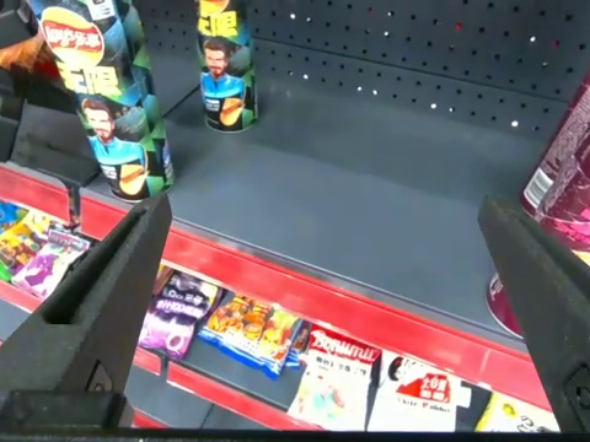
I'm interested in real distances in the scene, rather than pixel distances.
- So how far is point <143, 186> from point <538, 38>?
- Just about 428 mm.
- From the camera, how far is point <143, 186>?
- It's roughly 377 mm from the lens.
- If I'm looking through this camera, how far away is point <116, 79>?
- Roughly 298 mm from the viewpoint.
- What's the distance from my viewpoint to point <301, 324>?
- I'd say 735 mm.
- please estimate depth for point <538, 38>
- I'd estimate 424 mm.
- How much distance separates the camera from point <514, 57>?
- That's 444 mm.
